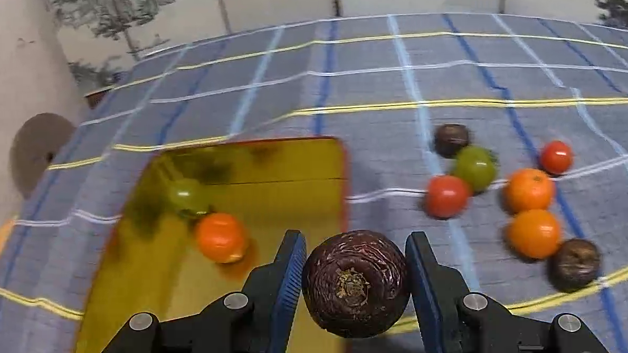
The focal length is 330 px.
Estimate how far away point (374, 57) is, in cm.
44.7
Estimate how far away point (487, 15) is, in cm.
55.9
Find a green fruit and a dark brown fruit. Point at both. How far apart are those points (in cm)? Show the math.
Green fruit: at (477, 165), depth ≈ 23.8 cm
Dark brown fruit: at (357, 292), depth ≈ 9.6 cm
Gap in the image plane ≈ 10.0 cm
Depth gap = 23.8 - 9.6 = 14.2 cm
Total distance = √(gap in the image plane² + depth gap²) = √(10.0² + 14.2²) = 17.4 cm
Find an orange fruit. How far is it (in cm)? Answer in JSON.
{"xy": [532, 235], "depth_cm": 19.1}
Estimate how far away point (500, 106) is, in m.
0.332
